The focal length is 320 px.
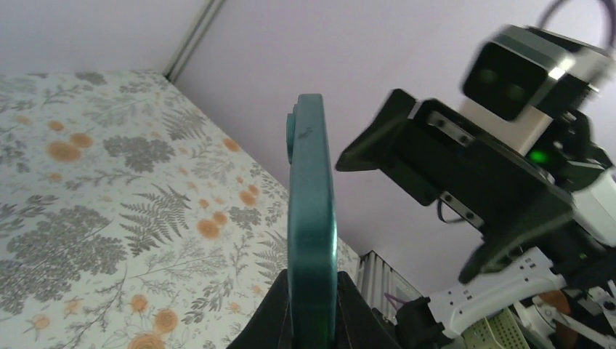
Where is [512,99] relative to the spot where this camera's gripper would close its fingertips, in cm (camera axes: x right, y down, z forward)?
(11.7, -7.8, 8.7)

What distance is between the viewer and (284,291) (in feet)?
0.246

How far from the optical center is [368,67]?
2.387 ft

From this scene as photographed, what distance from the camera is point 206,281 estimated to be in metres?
0.465

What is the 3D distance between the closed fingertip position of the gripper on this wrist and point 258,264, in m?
0.491

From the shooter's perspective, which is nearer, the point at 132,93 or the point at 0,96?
the point at 0,96

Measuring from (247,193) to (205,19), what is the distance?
1.450ft

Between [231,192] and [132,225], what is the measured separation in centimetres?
22.7

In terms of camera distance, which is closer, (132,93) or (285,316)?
(285,316)

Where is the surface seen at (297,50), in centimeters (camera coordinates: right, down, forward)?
(-2.8, -29.4, 75.1)

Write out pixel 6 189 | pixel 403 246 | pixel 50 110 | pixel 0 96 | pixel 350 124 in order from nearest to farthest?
pixel 6 189
pixel 0 96
pixel 50 110
pixel 350 124
pixel 403 246

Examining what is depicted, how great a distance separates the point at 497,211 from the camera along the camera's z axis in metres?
0.215

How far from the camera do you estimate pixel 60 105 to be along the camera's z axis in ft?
1.662

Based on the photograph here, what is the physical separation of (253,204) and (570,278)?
1.790 feet

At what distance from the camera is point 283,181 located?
2.845 ft

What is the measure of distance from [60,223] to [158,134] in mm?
279

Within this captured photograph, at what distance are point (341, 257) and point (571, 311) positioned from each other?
115.3 cm

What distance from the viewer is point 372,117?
0.762 metres

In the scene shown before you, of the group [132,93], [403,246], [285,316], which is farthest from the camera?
[403,246]

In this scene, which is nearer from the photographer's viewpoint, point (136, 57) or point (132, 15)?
point (132, 15)

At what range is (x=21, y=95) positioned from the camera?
0.469 metres

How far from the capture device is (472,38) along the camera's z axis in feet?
2.172

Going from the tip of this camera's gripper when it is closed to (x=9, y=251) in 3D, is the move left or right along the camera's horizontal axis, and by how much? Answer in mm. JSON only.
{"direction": "left", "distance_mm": 318}

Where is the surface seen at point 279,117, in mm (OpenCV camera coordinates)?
(-78, -145, 813)

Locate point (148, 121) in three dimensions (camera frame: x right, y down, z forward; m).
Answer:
(-0.323, -0.105, 0.628)

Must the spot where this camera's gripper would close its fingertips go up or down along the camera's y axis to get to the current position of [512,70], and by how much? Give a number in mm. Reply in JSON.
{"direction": "up", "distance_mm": 92}

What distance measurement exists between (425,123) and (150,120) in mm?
575
